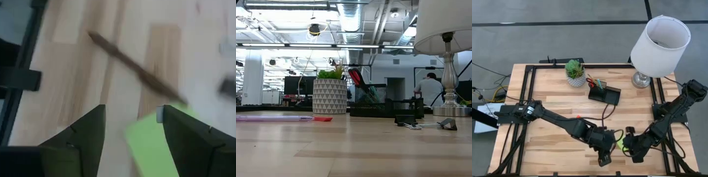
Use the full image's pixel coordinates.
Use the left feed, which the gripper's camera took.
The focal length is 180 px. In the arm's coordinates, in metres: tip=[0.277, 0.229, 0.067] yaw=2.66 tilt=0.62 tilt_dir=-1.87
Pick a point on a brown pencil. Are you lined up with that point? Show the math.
Brown pencil: at (149, 80)
Going straight down, the gripper lands at: (137, 116)
Gap right in the picture ≈ 0.014 m
Gap up in the picture ≈ 0.039 m
Picture right, in the arm's axes = (cos(yaw), sin(yaw)) = (cos(2.66), sin(2.66)) = (-0.886, 0.463)
Picture up, in the arm's axes = (-sin(yaw), cos(yaw)) = (-0.463, -0.886)
Move = gap right × picture right + gap up × picture up = 0.014 × (-0.886, 0.463) + 0.039 × (-0.463, -0.886) = (-0.030, -0.028) m
New position = tip + move = (0.277, 0.229) + (-0.030, -0.028) = (0.247, 0.201) m
Length of the move = √((-0.030)² + (-0.028)²) = 0.041 m
Lined up (within 0.02 m)? 0.041 ≥ 0.02, so no
